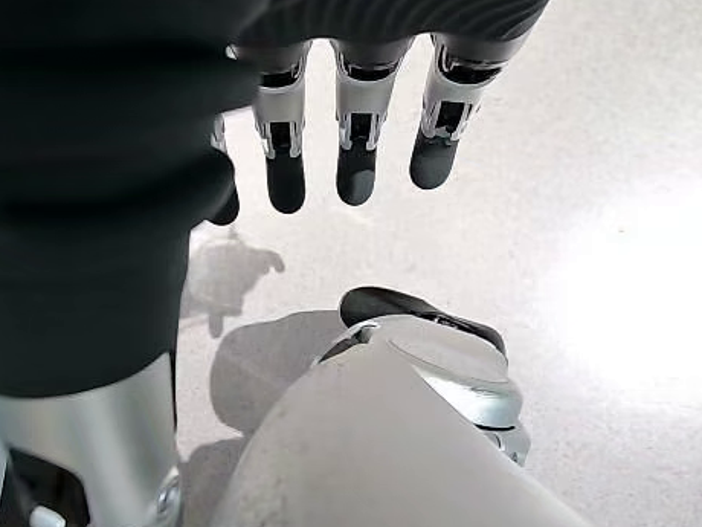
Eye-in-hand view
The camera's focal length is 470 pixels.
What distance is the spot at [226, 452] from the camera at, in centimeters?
66.3 cm

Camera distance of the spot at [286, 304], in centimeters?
64.6 cm

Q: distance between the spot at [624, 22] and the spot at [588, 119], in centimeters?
11.0 cm

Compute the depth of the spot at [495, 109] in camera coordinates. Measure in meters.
0.595 m

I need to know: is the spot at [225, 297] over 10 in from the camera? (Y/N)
Y

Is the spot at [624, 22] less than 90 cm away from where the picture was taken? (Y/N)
Y

